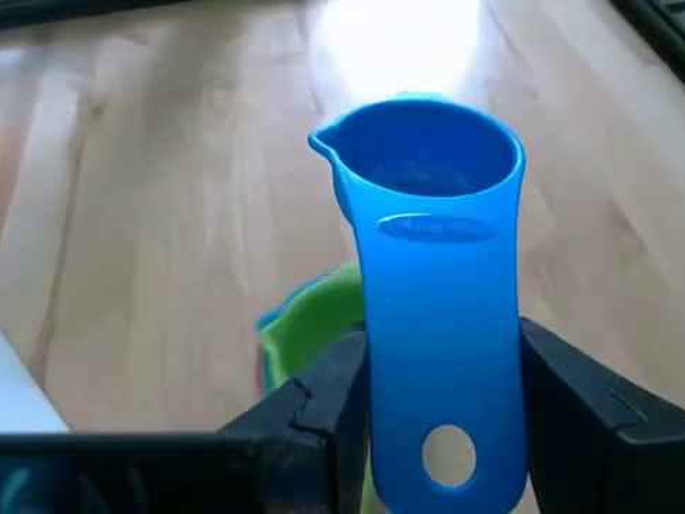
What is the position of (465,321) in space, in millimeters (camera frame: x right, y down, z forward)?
(26, 13, 94)

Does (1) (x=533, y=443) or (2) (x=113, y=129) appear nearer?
(1) (x=533, y=443)

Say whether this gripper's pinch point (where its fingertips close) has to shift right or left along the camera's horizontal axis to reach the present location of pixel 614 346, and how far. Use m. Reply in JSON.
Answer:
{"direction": "right", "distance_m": 0.133}

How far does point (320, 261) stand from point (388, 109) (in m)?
0.162

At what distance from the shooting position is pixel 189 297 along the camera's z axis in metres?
0.297

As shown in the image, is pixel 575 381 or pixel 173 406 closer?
pixel 575 381

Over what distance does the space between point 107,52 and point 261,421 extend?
489 mm

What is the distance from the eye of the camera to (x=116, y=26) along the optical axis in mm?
474

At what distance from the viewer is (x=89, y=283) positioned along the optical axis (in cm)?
31.2

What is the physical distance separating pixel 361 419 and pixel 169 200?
29.6cm

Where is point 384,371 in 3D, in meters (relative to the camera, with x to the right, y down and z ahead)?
(0.009, 0.023, 0.092)

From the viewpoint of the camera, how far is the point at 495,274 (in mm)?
98

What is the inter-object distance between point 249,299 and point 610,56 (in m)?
0.364

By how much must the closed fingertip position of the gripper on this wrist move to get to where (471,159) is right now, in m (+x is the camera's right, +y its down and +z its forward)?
(0.020, -0.050, 0.035)

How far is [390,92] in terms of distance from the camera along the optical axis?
1.255 ft

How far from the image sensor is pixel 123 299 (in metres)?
0.302

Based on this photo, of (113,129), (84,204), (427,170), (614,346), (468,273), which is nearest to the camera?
(468,273)

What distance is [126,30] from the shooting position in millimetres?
469

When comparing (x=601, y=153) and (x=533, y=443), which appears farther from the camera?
(x=601, y=153)

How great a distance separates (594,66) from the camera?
0.375 m

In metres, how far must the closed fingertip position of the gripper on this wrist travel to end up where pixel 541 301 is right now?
0.187

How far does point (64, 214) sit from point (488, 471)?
1.154 ft

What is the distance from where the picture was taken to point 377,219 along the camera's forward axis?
0.351 feet

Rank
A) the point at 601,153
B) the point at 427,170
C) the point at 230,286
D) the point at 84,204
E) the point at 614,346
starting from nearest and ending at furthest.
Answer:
the point at 427,170 < the point at 614,346 < the point at 230,286 < the point at 601,153 < the point at 84,204

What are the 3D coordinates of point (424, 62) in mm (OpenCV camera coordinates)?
(72, -171, 399)

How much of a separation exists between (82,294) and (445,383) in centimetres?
28.5

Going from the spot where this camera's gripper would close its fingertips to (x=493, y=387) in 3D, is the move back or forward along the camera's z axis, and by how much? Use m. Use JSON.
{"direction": "back", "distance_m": 0.019}
